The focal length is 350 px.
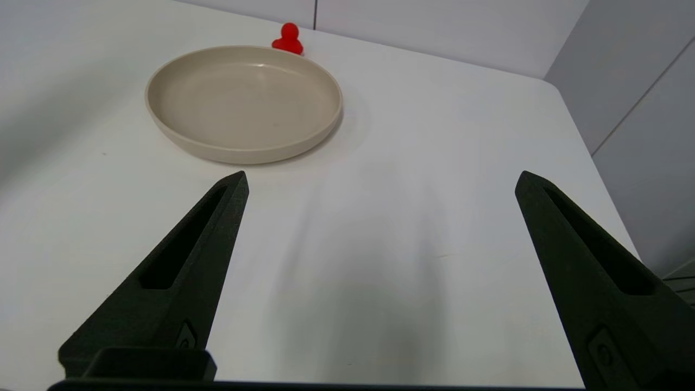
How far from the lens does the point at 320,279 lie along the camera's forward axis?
27.4 cm

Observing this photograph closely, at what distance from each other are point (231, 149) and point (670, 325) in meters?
0.31

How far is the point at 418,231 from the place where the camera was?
323 mm

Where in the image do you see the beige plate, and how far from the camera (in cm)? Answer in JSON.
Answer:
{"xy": [244, 103], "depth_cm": 41.7}

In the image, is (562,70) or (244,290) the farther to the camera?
(562,70)

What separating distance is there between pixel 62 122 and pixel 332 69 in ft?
1.09

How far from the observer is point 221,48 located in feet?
1.47

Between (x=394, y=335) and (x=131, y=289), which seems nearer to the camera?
(x=131, y=289)

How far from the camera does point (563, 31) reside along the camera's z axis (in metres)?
0.55

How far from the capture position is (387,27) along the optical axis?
0.59 meters

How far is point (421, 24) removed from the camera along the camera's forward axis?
579 mm

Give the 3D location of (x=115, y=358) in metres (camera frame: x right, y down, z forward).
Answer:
(-0.041, 0.028, 0.060)

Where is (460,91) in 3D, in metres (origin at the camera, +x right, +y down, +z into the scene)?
(0.169, -0.161, 0.529)

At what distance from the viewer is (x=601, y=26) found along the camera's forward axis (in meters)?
0.70

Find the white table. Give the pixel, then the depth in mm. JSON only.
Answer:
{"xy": [461, 163], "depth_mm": 405}

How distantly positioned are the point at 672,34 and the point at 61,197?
1.00 meters

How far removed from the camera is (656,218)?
0.97 metres

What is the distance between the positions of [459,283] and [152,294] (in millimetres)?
256

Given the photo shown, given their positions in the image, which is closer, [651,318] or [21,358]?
[651,318]

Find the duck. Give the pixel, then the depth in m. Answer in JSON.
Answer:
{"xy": [288, 39], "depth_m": 0.501}
